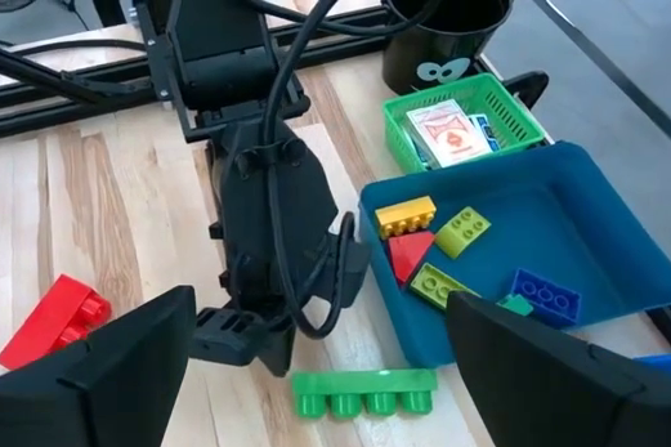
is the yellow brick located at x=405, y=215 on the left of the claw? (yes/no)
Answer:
No.
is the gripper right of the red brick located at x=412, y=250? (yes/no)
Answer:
No.
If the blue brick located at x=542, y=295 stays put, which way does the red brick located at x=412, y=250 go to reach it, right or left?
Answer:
Right.
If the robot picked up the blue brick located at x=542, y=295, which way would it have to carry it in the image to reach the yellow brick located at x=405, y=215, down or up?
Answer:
Up.
